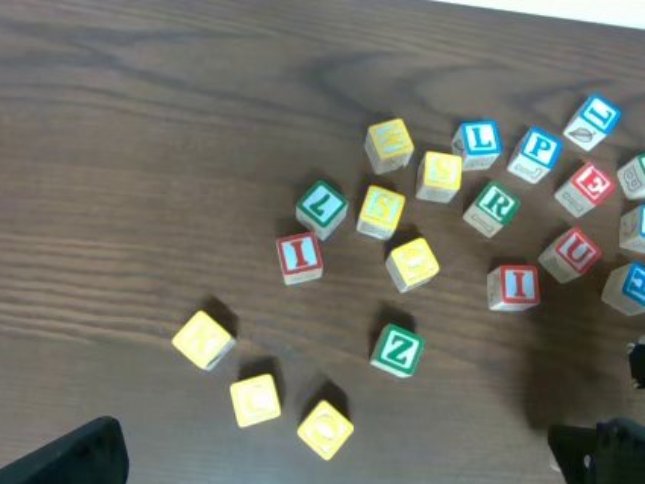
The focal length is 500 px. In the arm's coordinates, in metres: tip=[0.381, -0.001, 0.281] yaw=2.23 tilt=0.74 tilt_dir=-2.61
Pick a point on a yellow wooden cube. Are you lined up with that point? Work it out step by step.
Yellow wooden cube: pixel (325, 431)
Spot straight below the gripper: (310, 422)
Offset right in the image ≈ 0.010 m
Offset up in the image ≈ -0.007 m
Image right, in the arm's axes = (cos(yaw), sin(yaw)) = (cos(2.23), sin(2.23)) = (-0.612, 0.790)
Image up, in the arm's axes = (-sin(yaw), cos(yaw)) = (-0.790, -0.612)
Move = offset right · image right + offset up · image up = 0.010 · (-0.612, 0.790) + (-0.007) · (-0.790, -0.612) = (-0.001, 0.012) m
Target = tip + move = (0.381, -0.001) + (-0.001, 0.012) = (0.380, 0.011) m
Distance to move = √((-0.001)² + 0.012²) = 0.012 m
Lined up (within 0.02 m)? 0.012 < 0.02, so yes
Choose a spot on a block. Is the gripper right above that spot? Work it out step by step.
Block: pixel (594, 120)
Spot straight below the gripper: (310, 422)
Offset right in the image ≈ 0.235 m
Offset up in the image ≈ 0.253 m
Image right, in the arm's axes = (cos(yaw), sin(yaw)) = (cos(2.23), sin(2.23)) = (-0.612, 0.790)
Image up, in the arm's axes = (-sin(yaw), cos(yaw)) = (-0.790, -0.612)
Move = offset right · image right + offset up · image up = 0.235 · (-0.612, 0.790) + 0.253 · (-0.790, -0.612) = (-0.344, 0.031) m
Target = tip + move = (0.381, -0.001) + (-0.344, 0.031) = (0.037, 0.030) m
Distance to move = √((-0.344)² + 0.031²) = 0.345 m
Lined up (within 0.02 m)? 0.345 ≥ 0.02, so no
